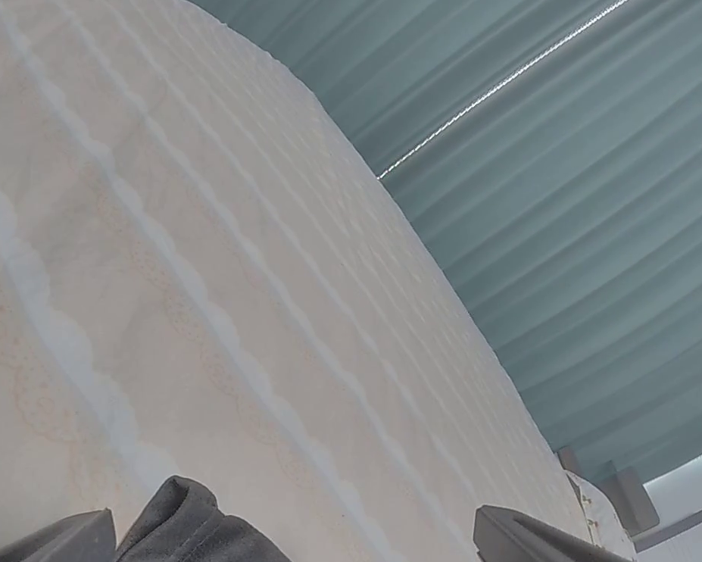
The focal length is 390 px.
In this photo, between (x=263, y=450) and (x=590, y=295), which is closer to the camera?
(x=263, y=450)

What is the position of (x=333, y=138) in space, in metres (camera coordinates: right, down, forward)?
(-0.035, -0.329, 0.888)

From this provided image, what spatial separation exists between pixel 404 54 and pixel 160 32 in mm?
1174

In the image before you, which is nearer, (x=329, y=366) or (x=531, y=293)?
(x=329, y=366)

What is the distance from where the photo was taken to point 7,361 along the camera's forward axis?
0.089m

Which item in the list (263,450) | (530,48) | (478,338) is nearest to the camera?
(263,450)

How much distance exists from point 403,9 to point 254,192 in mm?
1381

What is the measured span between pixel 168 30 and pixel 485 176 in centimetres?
118.6

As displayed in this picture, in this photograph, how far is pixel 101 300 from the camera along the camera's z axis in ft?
0.435

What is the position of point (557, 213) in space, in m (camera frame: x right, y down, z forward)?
(0.732, -0.244, 1.333)

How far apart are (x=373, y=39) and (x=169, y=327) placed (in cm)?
151.6

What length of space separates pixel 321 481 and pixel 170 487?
88 millimetres

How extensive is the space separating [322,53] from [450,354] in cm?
130.0

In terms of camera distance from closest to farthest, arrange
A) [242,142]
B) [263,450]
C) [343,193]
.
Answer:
[263,450] < [242,142] < [343,193]

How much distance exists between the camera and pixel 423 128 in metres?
1.382

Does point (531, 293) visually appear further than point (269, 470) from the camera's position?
Yes

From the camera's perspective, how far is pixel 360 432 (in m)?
0.239

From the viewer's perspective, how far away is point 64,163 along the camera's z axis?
6.03 inches

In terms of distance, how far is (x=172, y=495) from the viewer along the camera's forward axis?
111 millimetres

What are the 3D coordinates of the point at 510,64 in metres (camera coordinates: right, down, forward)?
(0.563, -0.753, 1.262)

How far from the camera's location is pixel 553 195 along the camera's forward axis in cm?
132.3

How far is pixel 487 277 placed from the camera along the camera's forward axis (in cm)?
143.7

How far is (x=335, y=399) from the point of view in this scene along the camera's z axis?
0.235 m
